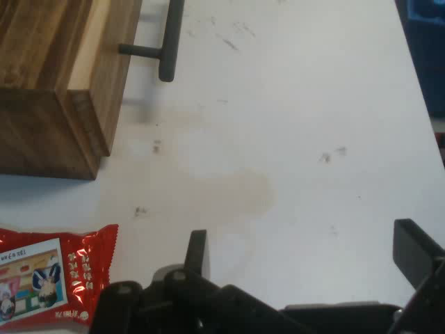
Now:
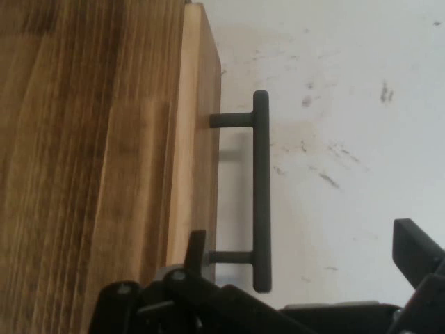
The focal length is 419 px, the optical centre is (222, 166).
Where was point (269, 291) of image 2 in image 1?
[171, 81]
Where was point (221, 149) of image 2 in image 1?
[142, 12]
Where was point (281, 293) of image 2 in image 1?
[179, 114]
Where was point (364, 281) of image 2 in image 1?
[248, 111]
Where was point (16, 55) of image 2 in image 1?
out of view
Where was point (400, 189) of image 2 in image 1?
[283, 56]
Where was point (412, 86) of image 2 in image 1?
out of view
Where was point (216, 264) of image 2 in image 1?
[126, 90]
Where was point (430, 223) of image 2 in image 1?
[302, 80]
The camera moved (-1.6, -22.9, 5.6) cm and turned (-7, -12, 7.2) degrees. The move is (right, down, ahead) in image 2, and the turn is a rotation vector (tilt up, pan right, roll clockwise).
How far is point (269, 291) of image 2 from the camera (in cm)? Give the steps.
In image 1: (171, 81)
Lens distortion: small
Corrected for the turn = (171, 81) rotated by (7, 12, -7.2) degrees = (245, 29)
Shift in y = 29 − 291 = -262 px
Pixels from centre = 29 − 166 = -137 px
Depth = (focal length × move down − pixels from centre × move ahead) / shift = (419 × (-22.9) − (-137) × 5.6) / (-262) = (-9595.1 − (-767.2)) / (-262) = -8827.9 / (-262) = 33.7 cm
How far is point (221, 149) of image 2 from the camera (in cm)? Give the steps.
In image 1: (142, 12)
Lens distortion: small
Corrected for the turn = (142, 12) rotated by (7, 12, -7.2) degrees = (206, -38)
Shift in y = -38 − 149 = -187 px
Pixels from centre = -38 − 166 = -204 px
Depth = (focal length × move down − pixels from centre × move ahead) / shift = (419 × (-22.9) − (-204) × 5.6) / (-187) = (-9595.1 − (-1142.4)) / (-187) = -8452.7 / (-187) = 45.2 cm
